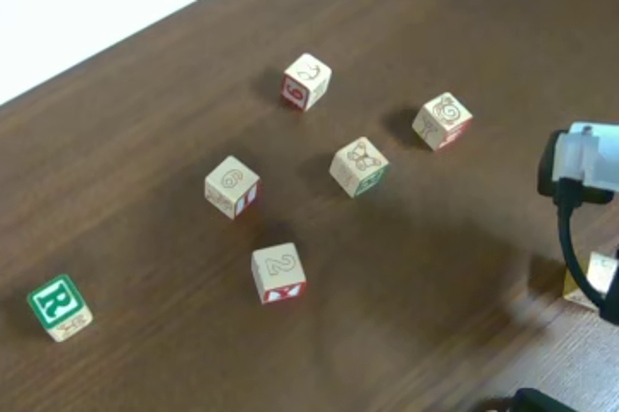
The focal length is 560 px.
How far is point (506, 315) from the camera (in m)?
0.412
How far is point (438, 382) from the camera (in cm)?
38.8
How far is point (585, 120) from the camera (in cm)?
49.9
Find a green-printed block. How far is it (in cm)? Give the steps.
Position in the image: (62, 311)
Opposite edges: (45, 284), (74, 330)
Span in the image = sqrt((74 - 45)^2 + (330 - 284)^2) = 54 px
Actual span ≈ 3.8 cm
Depth = focal length * actual span / span in the image = 560 * 3.8 / 54 = 39.4 cm
